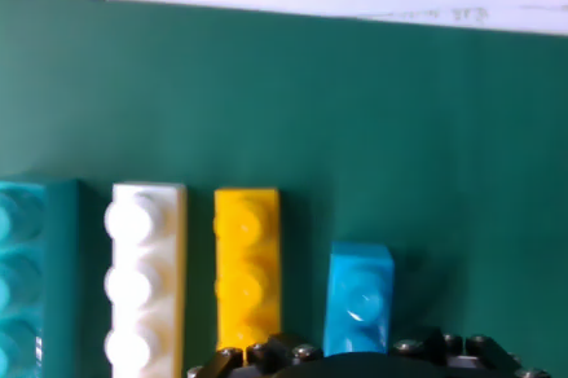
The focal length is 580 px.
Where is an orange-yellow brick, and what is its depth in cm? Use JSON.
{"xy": [246, 225], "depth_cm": 29.1}
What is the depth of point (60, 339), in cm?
31.4
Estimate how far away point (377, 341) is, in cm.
29.1
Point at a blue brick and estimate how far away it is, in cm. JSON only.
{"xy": [361, 271], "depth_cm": 28.1}
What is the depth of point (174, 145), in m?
0.321
